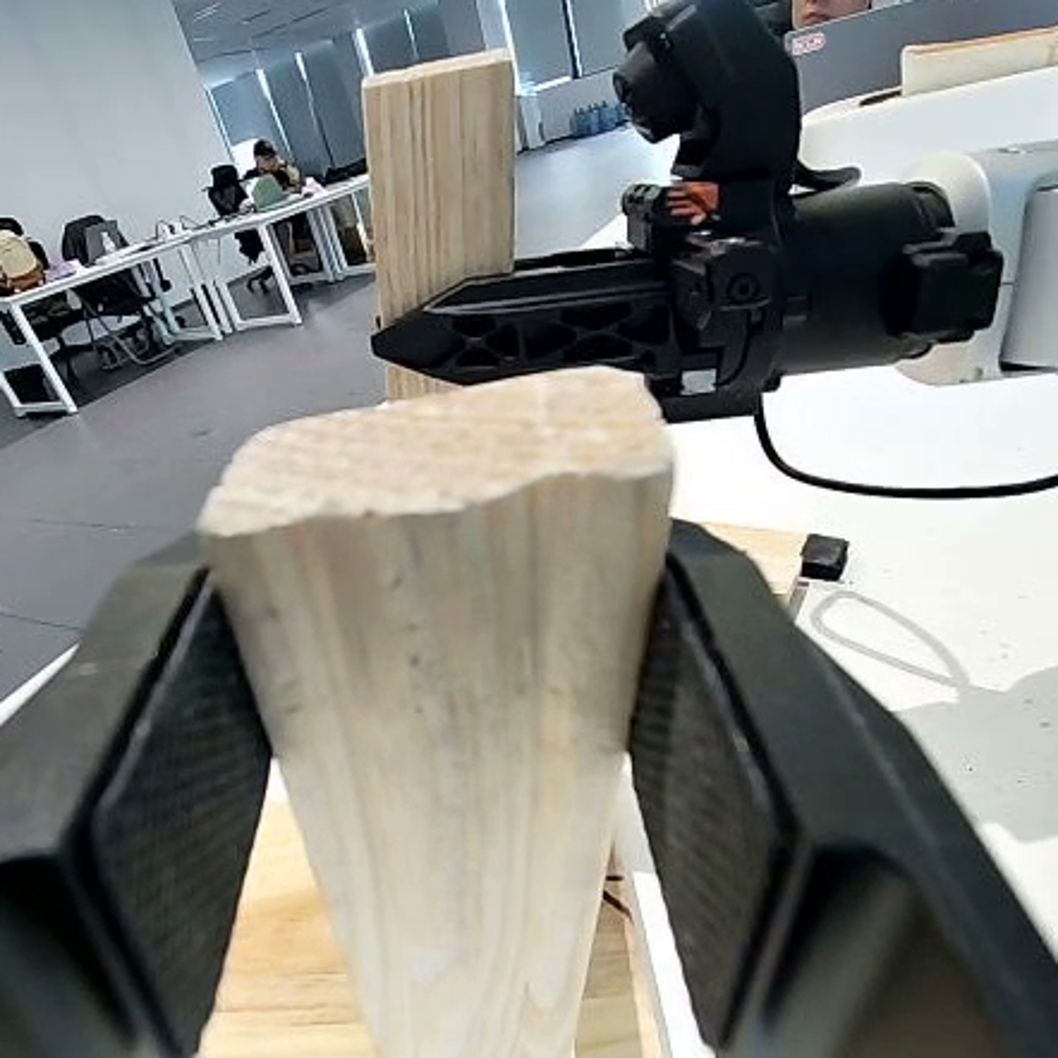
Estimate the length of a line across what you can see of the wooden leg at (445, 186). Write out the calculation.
True size ≈ 3.5 cm
Opposite edges: (375, 192), (513, 182)
Size in the image = √((513 - 375)² + (192 - 182)²) = 138 px
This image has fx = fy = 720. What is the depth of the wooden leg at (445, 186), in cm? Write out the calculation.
Depth = focal length · true size / size in the image = 720 · 3.5 / 138 = 18.3 cm
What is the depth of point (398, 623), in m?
0.07
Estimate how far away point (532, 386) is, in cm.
8.9
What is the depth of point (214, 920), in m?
0.07
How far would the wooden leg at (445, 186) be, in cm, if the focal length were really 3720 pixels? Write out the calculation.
Depth = focal length · true size / size in the image = 3720 · 3.5 / 138 = 94.3 cm
